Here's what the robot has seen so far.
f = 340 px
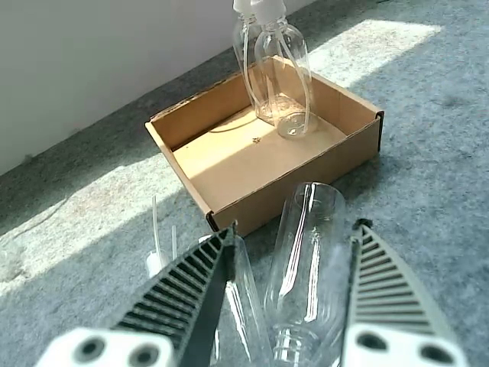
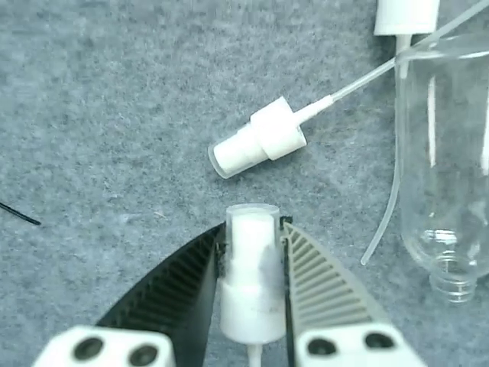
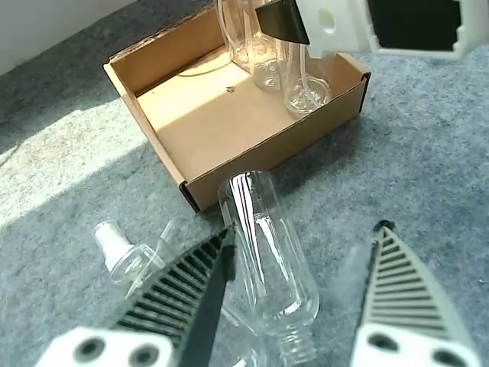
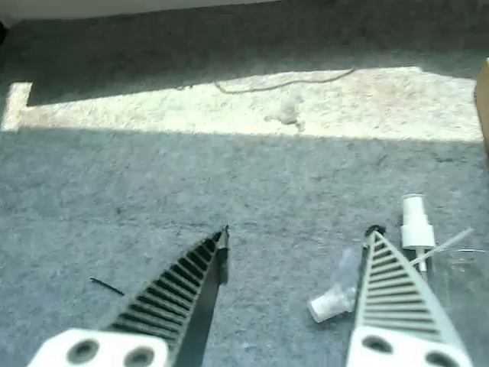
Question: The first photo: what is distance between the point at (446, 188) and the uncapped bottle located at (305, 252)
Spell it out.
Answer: one hundred eleven millimetres

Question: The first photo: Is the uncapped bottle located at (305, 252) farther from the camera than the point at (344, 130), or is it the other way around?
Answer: the point at (344, 130)

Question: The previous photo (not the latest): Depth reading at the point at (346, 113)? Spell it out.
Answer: two hundred fifty-six millimetres

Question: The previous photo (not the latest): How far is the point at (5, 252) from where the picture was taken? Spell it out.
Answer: two hundred sixty-two millimetres

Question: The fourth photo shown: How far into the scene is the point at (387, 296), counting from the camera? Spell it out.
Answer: ninety-one millimetres

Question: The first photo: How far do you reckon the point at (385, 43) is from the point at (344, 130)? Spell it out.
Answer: one hundred fifty-eight millimetres

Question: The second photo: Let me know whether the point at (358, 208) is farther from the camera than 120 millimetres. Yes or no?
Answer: yes

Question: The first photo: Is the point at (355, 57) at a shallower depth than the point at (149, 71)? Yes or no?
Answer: yes

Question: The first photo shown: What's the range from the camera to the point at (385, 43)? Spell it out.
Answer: three hundred ninety millimetres

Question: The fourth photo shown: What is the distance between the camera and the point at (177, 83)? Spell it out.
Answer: three hundred eighty-seven millimetres

